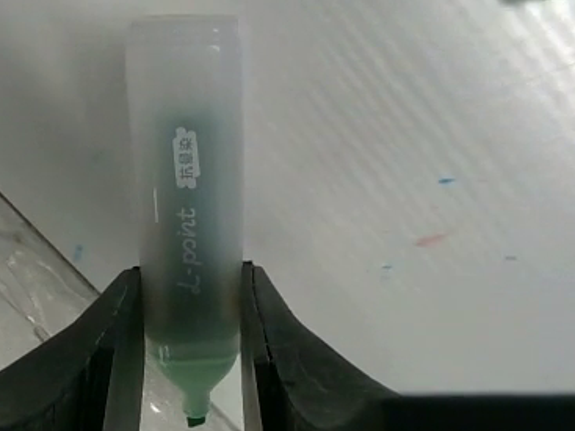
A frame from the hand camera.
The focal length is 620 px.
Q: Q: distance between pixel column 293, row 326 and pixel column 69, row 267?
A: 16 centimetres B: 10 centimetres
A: B
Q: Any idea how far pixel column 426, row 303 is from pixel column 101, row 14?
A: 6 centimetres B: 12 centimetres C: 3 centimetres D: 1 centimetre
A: B
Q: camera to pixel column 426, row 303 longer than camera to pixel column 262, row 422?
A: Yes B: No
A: A
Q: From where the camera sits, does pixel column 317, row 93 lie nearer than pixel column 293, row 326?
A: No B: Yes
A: A
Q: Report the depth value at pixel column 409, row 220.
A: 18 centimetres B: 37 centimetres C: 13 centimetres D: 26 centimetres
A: A
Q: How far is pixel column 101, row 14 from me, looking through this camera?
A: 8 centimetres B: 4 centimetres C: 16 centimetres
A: C
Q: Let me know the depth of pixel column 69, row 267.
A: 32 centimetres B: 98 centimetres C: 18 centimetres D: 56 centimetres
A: C
